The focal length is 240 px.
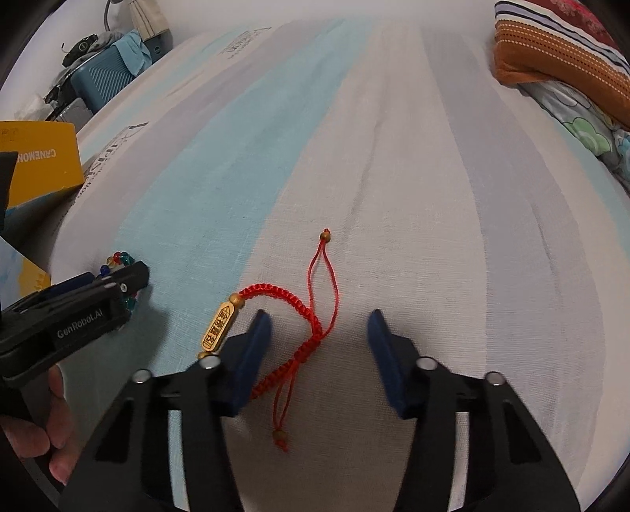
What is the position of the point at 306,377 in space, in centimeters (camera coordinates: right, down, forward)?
(-0.7, 5.8, 10.7)

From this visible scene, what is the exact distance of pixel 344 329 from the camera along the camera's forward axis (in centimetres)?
11.8

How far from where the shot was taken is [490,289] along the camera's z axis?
122 millimetres

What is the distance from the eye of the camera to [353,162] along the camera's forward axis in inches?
7.27

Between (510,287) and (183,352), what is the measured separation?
0.204 meters

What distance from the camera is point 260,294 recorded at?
128 millimetres

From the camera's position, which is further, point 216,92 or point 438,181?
point 216,92

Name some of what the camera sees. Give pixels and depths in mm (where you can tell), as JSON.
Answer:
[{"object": "teal suitcase", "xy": [106, 79]}, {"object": "gold charm", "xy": [218, 327], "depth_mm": 114}]

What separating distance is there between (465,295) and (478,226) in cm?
5.7

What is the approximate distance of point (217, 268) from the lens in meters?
0.142

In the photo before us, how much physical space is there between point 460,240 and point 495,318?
0.184 ft

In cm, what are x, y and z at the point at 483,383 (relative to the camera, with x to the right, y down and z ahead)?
(5.6, 4.4, 6.2)

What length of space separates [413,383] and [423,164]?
0.572ft

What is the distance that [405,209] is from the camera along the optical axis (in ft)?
0.513

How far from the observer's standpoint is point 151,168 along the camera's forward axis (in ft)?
0.698

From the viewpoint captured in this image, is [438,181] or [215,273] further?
[438,181]

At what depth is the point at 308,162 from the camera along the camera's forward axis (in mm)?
188
